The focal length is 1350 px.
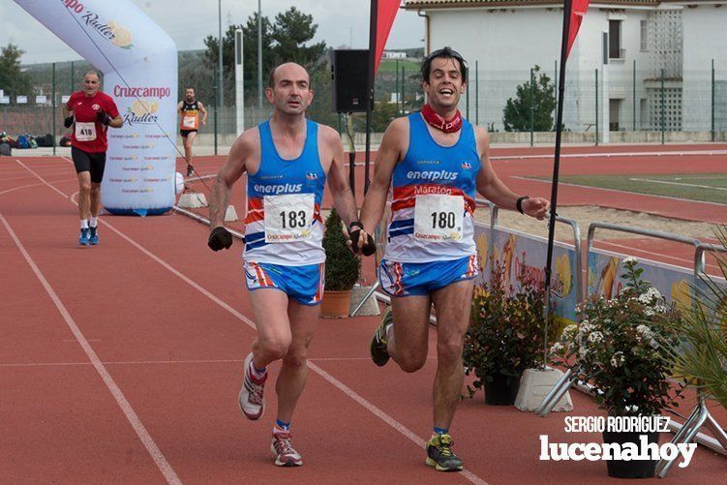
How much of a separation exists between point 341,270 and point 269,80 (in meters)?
4.88

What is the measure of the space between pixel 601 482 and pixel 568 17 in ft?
9.79

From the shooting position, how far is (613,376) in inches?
255

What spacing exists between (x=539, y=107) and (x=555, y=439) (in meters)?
46.3

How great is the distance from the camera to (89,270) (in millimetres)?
14859

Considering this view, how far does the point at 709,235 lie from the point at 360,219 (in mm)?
11770

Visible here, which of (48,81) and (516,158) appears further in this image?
(48,81)

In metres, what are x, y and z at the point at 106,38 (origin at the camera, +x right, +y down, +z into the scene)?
(-3.87, -3.07, 20.31)

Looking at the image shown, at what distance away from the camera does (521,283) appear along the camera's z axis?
9438 mm

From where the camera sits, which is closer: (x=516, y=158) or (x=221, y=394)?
(x=221, y=394)

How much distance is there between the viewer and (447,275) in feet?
22.7

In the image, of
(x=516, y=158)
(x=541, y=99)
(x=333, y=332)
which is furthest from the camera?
(x=541, y=99)

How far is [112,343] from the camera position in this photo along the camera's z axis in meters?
10.4

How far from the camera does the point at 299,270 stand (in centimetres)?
676

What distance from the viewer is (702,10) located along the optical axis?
213ft

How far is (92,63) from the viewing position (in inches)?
822

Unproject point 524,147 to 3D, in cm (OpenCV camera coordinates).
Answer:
(601, -355, 5053)

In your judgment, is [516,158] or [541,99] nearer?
[516,158]

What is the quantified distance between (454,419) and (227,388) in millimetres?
1643

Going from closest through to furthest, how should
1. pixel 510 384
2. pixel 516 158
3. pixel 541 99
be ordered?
pixel 510 384 → pixel 516 158 → pixel 541 99

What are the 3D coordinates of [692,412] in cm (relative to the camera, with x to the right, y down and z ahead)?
(163, 84, 670)

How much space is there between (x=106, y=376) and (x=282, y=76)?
3184 millimetres

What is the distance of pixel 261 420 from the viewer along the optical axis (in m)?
7.86
